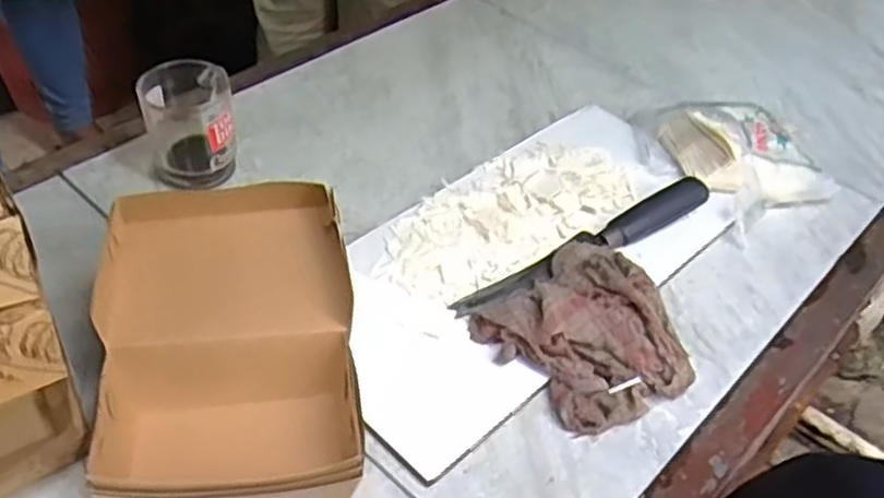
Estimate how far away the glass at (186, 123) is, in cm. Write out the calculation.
Edges: (186, 59), (186, 188)
Real size parallel to the image plane ≈ 10.3 cm
Size in the image = 188 - 59 = 129 px
Focal length ≈ 810 px
Distance = focal length * real size / size in the image = 810 * 10.3 / 129 = 64.7 cm
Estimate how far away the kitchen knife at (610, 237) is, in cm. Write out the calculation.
Edges: (461, 316), (706, 184)
Real size parallel to the image plane ≈ 21.1 cm
Size in the image = sqrt((706 - 461)^2 + (316 - 184)^2) = 278 px
Distance = focal length * real size / size in the image = 810 * 21.1 / 278 = 61.5 cm
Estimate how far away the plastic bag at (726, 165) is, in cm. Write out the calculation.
Edges: (631, 116), (745, 245)
Real size parallel to the image plane ≈ 15.2 cm
Size in the image = sqrt((745 - 631)^2 + (245 - 116)^2) = 172 px
Distance = focal length * real size / size in the image = 810 * 15.2 / 172 = 71.6 cm
